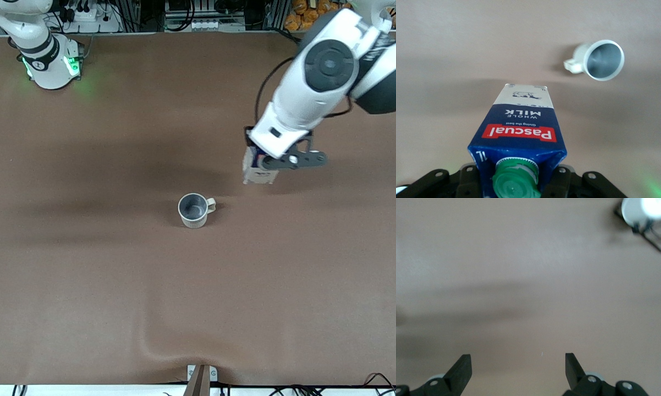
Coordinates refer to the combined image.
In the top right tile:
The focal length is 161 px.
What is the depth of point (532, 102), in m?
0.195
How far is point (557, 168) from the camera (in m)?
0.118
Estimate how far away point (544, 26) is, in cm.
39.7
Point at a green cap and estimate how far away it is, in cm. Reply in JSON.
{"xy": [516, 180], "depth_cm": 10.2}
